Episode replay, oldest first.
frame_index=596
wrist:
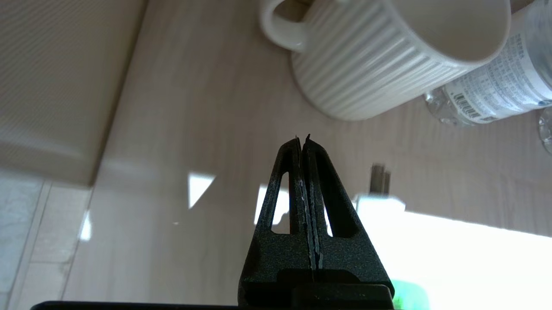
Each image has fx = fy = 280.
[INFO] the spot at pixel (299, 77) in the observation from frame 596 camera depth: 18.6 centimetres
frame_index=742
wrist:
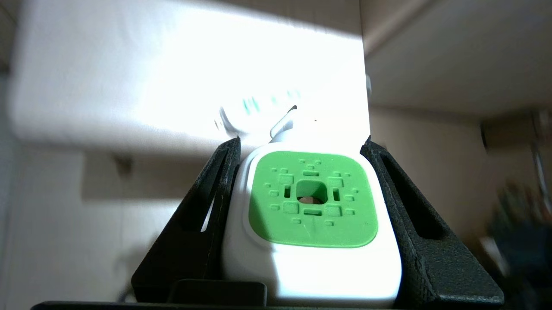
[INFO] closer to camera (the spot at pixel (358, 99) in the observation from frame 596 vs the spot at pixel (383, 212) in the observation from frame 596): The spot at pixel (358, 99) in the observation from frame 596
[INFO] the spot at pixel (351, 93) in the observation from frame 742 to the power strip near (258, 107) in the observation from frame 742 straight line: 17.3 centimetres
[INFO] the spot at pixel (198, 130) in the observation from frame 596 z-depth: 17.6 centimetres
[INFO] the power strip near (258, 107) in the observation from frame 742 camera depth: 41.3 centimetres
